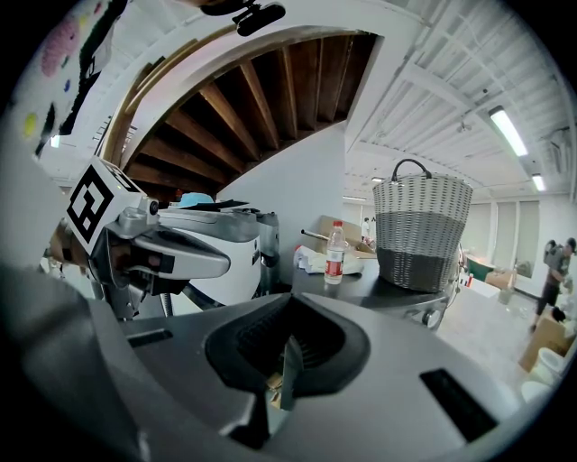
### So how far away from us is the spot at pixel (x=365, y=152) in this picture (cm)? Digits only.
219

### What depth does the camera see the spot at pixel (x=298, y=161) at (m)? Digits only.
1.65

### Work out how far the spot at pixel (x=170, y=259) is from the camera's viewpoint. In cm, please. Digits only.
10

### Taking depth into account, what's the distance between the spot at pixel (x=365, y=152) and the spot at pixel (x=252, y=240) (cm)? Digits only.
267

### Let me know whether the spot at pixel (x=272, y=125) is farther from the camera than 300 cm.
no

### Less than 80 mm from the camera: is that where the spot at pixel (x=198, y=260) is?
no

